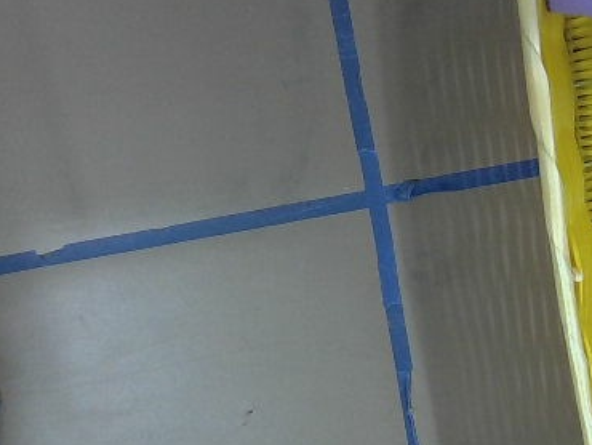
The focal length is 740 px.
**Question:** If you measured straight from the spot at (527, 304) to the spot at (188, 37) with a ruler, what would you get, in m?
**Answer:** That's roughly 0.231 meters.

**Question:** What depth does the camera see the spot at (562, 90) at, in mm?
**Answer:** Its depth is about 357 millimeters.

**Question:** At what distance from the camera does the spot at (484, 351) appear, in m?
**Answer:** Depth: 0.407 meters.

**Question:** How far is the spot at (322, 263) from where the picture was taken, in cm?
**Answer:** Depth: 40.9 centimeters.

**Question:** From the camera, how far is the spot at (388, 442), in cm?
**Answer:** The camera is 41.6 centimeters from the spot at (388, 442).

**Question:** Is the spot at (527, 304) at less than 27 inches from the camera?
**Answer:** yes

